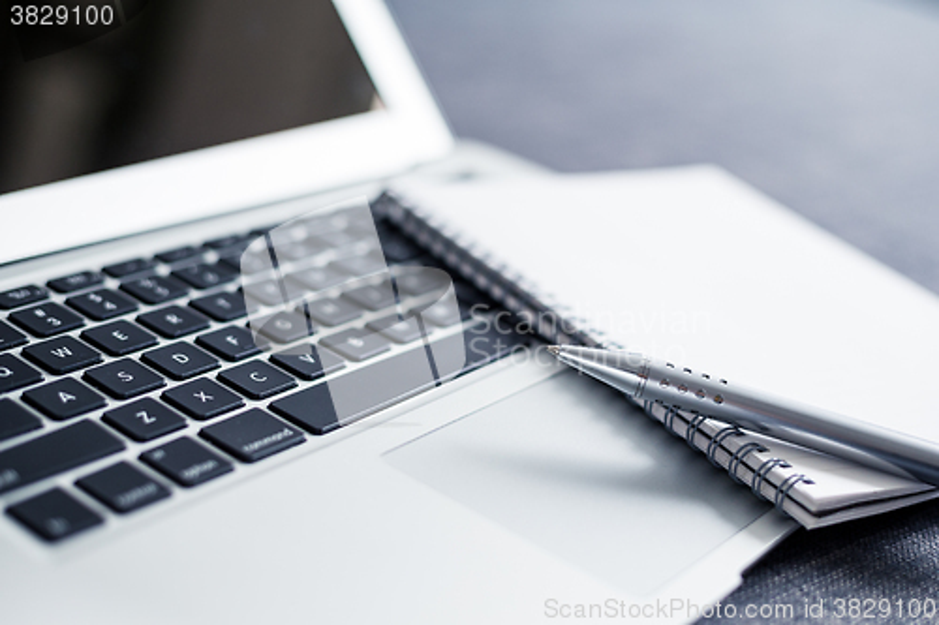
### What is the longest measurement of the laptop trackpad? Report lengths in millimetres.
93

